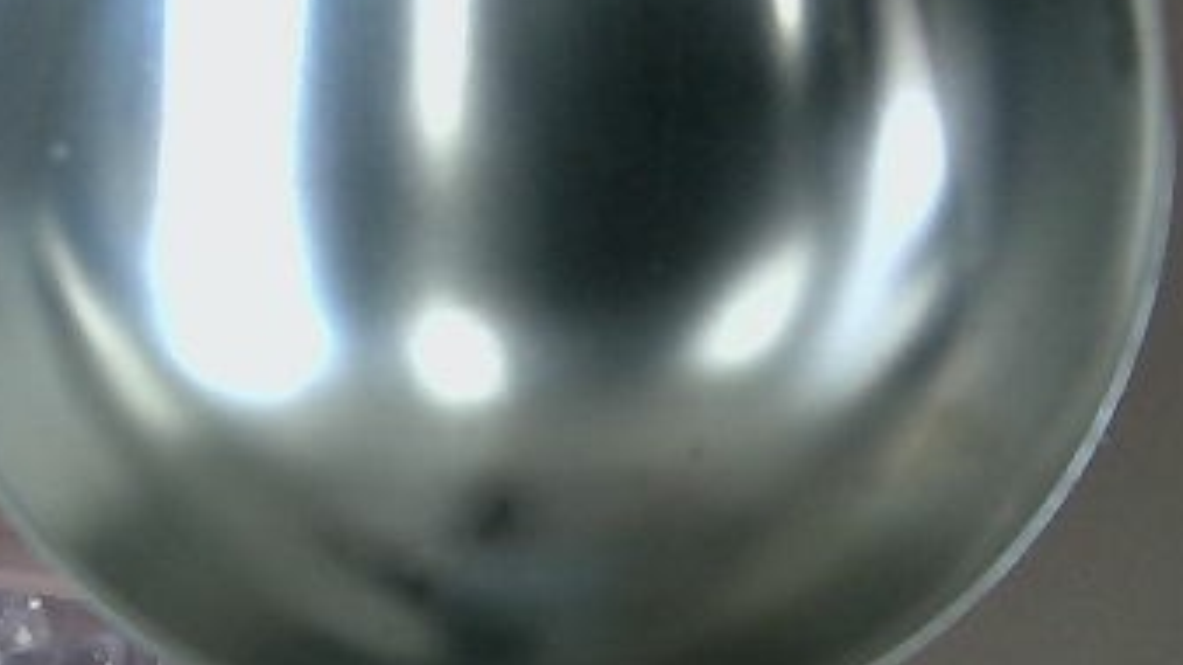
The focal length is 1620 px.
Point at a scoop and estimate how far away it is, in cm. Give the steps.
Pixel: (526, 173)
Endpoints: (5, 504), (1055, 504)
Size in the image = 1055 − 5 = 1050 px
Physical size ≈ 8.2 cm
Depth = focal length × physical size / size in the image = 1620 × 8.2 / 1050 = 12.7 cm
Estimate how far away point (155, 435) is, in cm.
12.9
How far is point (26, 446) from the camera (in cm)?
12.9
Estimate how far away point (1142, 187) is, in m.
0.123
